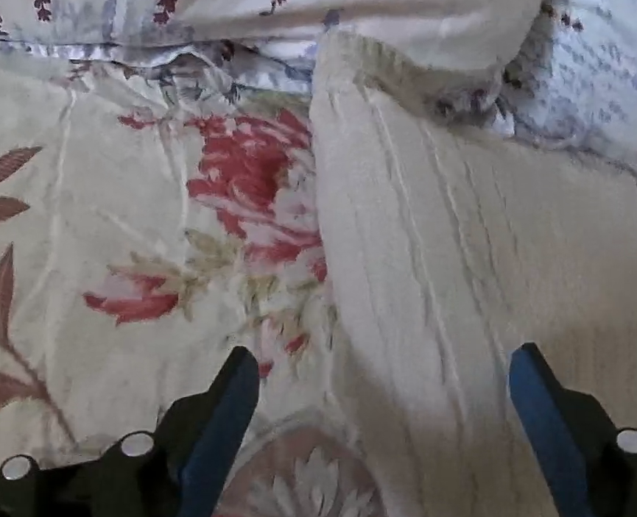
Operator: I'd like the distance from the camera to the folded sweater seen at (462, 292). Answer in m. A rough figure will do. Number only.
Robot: 0.13
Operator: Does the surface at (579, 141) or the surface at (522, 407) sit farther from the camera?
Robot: surface at (579, 141)
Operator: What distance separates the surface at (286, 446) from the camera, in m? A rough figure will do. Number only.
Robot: 0.14
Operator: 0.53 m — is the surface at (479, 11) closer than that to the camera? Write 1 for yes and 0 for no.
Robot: 1
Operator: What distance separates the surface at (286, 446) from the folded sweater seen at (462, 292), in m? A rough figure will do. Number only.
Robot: 0.08
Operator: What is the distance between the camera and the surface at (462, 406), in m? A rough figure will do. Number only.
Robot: 0.12
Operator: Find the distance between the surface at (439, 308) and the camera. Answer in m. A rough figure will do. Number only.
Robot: 0.13
